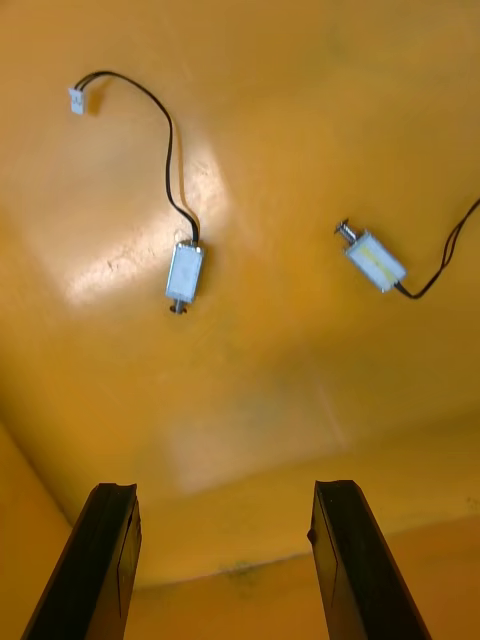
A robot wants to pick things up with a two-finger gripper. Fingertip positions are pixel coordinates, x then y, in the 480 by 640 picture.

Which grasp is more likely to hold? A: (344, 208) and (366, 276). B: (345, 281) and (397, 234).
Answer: B

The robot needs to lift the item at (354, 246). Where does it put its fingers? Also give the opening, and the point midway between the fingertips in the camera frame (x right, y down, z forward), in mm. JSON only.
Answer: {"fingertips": [[338, 292], [411, 228]], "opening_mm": 34, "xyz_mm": [53, -18, 144]}

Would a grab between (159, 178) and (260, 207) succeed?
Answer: No

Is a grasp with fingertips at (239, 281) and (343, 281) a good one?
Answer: No

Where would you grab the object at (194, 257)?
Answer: [[146, 264], [228, 289]]

